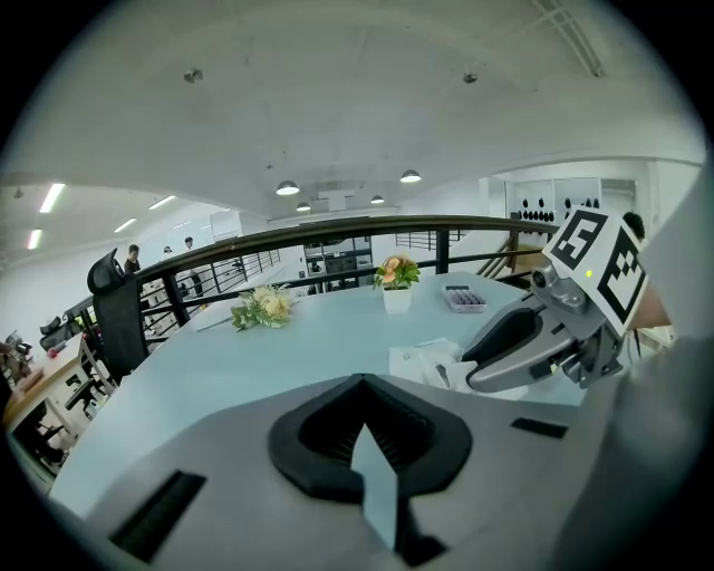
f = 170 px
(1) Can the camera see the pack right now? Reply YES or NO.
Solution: YES
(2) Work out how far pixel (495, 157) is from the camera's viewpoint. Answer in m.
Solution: about 2.3 m
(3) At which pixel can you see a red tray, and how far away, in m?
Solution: not found
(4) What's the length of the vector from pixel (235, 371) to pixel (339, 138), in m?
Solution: about 4.6 m
